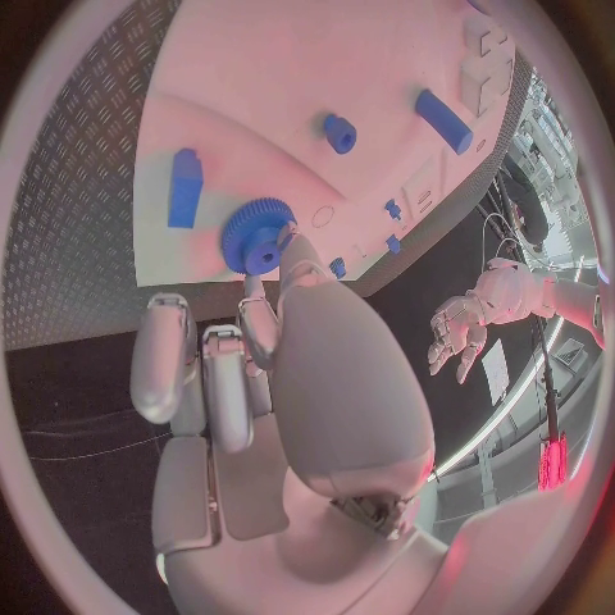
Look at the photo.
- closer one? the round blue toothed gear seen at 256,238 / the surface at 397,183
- the round blue toothed gear seen at 256,238
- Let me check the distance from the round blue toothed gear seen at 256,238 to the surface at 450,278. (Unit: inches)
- 39.8in
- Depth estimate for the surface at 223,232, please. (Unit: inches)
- 4.3in
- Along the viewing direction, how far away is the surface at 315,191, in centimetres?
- 12.3cm
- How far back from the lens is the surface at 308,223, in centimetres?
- 15.2cm
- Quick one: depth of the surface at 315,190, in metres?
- 0.121m
